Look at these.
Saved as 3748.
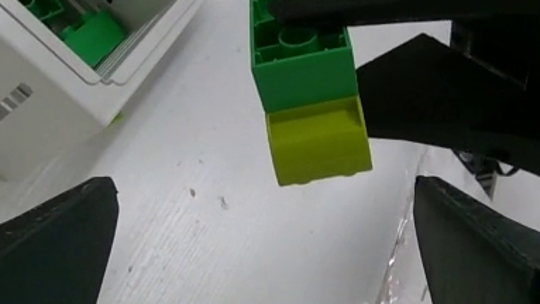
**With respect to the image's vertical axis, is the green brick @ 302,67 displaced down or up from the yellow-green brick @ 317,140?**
up

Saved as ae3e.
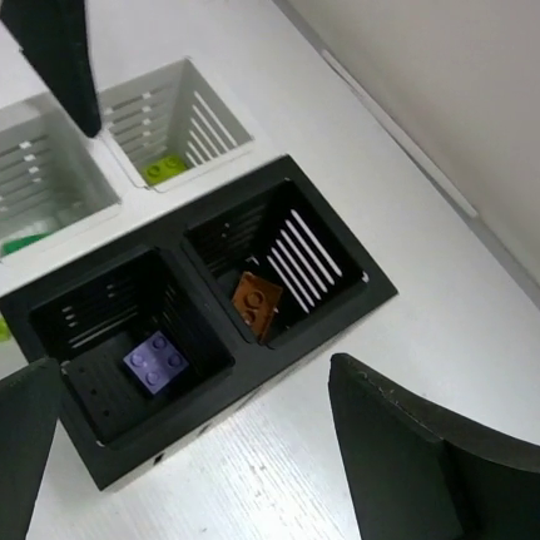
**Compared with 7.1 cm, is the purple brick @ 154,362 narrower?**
Yes.

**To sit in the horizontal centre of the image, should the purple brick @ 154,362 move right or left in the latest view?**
right

